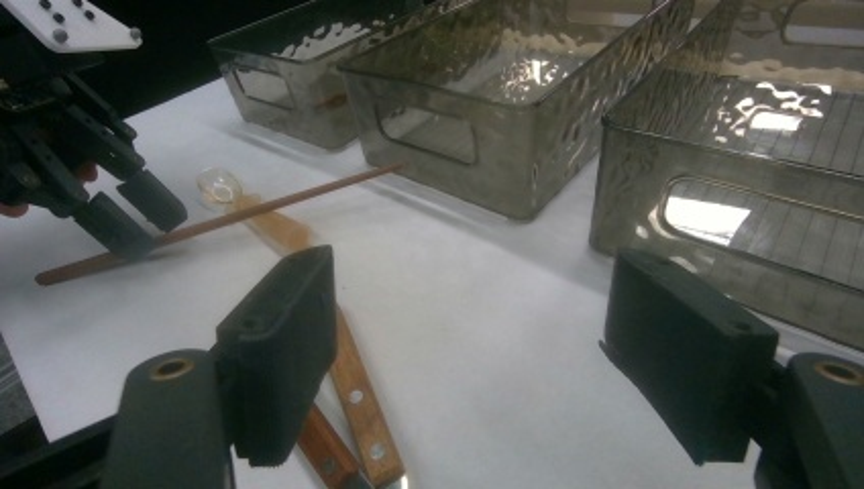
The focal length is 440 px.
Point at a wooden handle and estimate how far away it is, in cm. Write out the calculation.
Pixel: (380, 453)
Edge pixels: (342, 404), (373, 392)
Size in pixels = √((373 - 342)² + (404 - 392)²) = 33 px
Actual size ≈ 1.3 cm
Depth = focal length × actual size / size in pixels = 440 × 1.3 / 33 = 17.3 cm
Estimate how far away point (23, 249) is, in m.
0.322
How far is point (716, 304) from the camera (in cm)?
7.3
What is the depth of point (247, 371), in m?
0.066
